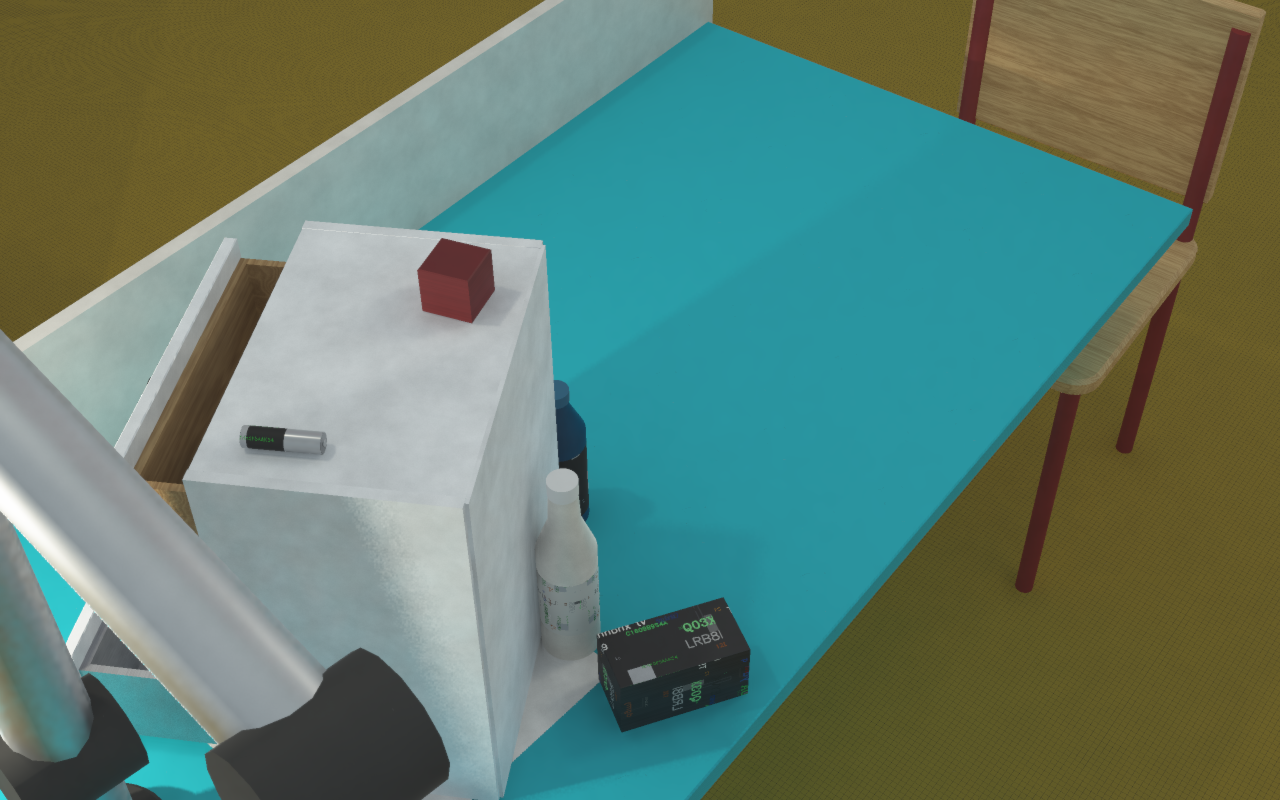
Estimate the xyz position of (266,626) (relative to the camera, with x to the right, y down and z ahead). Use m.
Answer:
(-0.213, 0.129, 0.930)

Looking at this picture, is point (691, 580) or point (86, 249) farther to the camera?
point (86, 249)

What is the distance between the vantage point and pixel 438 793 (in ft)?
4.986

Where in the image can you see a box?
[673,664]

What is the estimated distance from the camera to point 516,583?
1482 mm

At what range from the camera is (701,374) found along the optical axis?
76.22 inches

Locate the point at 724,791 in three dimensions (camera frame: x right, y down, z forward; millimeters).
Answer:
(120, 558, 2323)

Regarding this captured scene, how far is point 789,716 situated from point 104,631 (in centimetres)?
117.1

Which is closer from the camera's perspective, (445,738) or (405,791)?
(405,791)

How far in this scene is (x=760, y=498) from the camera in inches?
70.50

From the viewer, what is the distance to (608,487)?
1.804m

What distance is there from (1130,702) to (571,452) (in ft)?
3.829

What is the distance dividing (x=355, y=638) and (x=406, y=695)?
47.0cm

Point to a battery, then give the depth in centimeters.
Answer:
(283, 439), 126.9 centimeters

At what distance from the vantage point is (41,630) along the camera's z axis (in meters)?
1.246

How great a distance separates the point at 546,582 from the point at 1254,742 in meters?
1.320

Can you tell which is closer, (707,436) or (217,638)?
(217,638)

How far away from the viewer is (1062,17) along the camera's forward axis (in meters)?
2.400

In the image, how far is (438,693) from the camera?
1.408m
